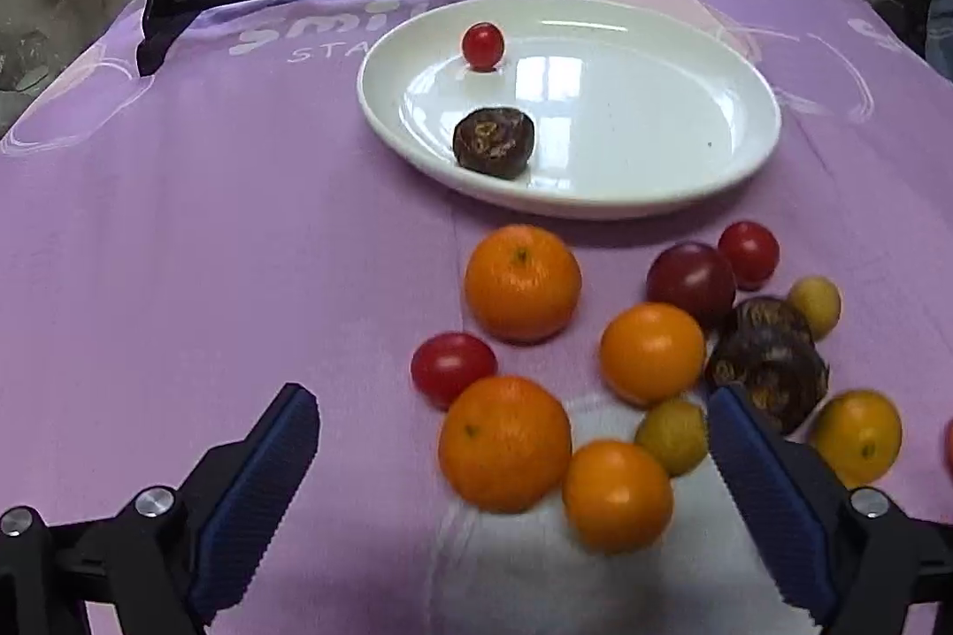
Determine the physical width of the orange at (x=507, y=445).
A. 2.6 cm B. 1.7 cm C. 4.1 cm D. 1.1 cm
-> C
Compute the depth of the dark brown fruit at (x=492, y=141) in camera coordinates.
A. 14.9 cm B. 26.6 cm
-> B
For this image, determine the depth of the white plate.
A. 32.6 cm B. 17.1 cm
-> A
